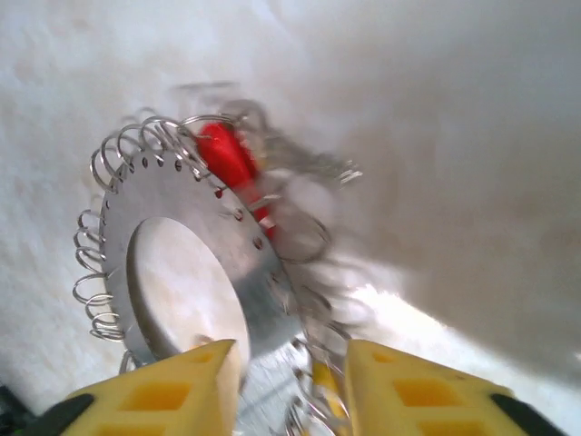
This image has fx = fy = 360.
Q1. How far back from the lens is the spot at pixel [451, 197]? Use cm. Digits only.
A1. 9.1

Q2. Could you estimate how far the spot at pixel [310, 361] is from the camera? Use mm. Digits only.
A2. 128

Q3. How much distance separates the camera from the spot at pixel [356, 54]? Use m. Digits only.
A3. 0.095

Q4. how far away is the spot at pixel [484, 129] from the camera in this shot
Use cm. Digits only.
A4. 8.3

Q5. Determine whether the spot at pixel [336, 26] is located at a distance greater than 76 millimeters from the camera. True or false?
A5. true

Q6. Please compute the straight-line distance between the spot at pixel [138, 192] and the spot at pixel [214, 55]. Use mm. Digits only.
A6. 70

